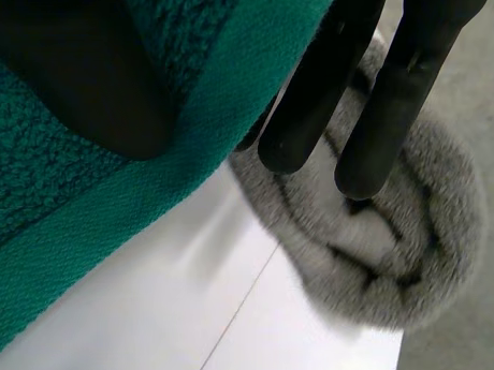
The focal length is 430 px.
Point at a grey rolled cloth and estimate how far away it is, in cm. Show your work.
Position in the image: (395, 241)
Opposite edges: (292, 264), (454, 141)
Size in pixels = √((454 - 292)² + (264 - 141)²) = 203 px
Actual size ≈ 10.4 cm
Distance = focal length · actual size / size in pixels = 430 · 10.4 / 203 = 22.0 cm
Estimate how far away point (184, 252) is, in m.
0.186
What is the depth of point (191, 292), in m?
0.182
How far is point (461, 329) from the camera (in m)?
0.763
